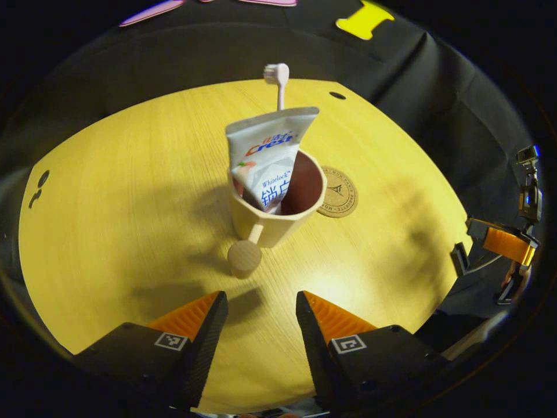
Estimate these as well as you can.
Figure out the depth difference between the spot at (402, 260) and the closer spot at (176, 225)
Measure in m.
0.044 m.
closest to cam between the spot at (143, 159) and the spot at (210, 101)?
The spot at (143, 159).
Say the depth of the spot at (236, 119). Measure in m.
0.298 m.
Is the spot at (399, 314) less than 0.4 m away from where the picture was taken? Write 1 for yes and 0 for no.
1
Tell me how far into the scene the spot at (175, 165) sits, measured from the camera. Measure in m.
0.230 m.
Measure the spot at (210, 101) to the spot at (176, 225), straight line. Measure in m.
0.311 m.
